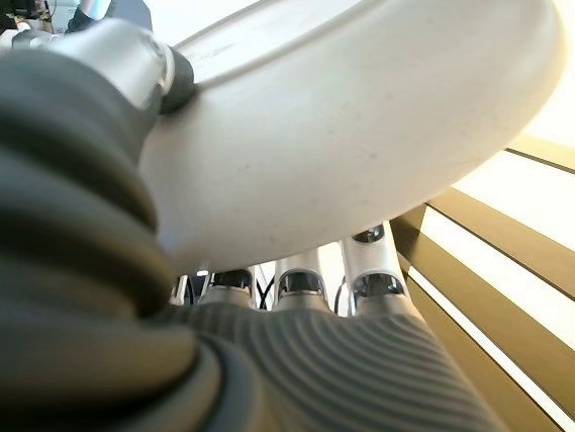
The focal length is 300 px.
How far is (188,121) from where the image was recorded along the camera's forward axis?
0.092 metres

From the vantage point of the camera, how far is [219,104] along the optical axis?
0.301ft

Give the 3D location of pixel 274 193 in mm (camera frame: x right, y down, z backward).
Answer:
(-4, -6, -81)

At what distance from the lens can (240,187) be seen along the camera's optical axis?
0.272ft

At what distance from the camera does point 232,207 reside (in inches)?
3.27

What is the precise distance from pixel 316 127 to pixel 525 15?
6.3 centimetres

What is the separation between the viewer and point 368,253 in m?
0.100

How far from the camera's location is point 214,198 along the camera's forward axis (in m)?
0.084

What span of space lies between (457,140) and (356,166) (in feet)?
0.086

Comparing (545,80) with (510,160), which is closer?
(545,80)

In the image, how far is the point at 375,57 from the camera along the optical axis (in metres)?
0.083

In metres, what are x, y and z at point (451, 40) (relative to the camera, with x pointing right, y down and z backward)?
(0.042, -0.045, -0.081)

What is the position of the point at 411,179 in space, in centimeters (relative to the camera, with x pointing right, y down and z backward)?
(3.2, -1.0, -8.1)

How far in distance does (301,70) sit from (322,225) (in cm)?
4.5

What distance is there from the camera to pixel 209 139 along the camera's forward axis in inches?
3.49

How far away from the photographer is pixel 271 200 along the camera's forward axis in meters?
0.081

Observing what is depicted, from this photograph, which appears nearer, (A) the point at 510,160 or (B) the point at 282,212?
(B) the point at 282,212

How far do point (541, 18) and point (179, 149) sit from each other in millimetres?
106

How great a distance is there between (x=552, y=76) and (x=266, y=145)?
0.256ft

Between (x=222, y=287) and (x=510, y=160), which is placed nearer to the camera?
(x=222, y=287)

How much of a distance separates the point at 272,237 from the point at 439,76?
60mm
